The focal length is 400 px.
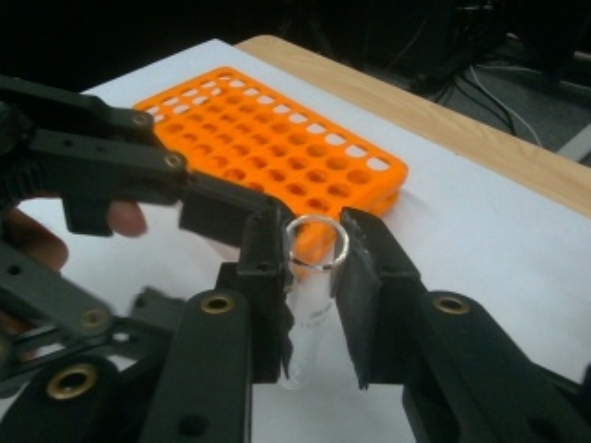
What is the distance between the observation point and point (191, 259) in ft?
1.025

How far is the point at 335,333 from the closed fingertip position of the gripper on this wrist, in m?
0.172

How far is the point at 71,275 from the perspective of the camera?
0.302 meters

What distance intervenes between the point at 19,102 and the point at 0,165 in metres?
0.025

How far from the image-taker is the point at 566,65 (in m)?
1.396

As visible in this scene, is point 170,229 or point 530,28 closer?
point 170,229

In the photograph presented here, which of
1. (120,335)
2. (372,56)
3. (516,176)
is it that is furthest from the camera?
(372,56)

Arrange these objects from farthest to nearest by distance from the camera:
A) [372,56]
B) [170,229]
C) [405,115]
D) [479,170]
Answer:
[372,56]
[405,115]
[479,170]
[170,229]

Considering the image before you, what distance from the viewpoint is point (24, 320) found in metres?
0.101

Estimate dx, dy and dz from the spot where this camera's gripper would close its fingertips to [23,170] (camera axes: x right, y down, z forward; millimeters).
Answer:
(-90, -23, 11)

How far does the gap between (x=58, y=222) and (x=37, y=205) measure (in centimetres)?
3.5

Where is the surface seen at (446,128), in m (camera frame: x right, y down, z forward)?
(0.169, -0.105, 0.464)

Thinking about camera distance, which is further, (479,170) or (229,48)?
(229,48)

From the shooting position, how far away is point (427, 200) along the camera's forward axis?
0.355 metres

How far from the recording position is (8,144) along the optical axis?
0.120 m

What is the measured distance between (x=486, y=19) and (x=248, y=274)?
6.538 ft

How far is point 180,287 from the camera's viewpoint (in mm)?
294

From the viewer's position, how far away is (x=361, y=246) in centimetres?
8.6

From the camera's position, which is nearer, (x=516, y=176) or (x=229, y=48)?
(x=516, y=176)

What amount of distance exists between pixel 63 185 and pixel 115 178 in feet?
0.064

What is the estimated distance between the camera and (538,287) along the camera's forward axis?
294mm

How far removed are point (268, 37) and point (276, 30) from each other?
1027mm

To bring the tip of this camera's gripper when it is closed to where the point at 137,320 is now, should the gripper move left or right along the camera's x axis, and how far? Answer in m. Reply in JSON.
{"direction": "left", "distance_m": 0.035}

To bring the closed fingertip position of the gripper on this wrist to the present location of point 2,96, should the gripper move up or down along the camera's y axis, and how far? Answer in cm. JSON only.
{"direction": "up", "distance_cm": 5.0}

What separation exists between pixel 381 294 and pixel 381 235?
2.0 cm

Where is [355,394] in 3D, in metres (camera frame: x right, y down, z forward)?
(0.036, 0.104, 0.243)

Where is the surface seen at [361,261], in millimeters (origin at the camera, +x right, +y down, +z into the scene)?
(14, 8, 85)
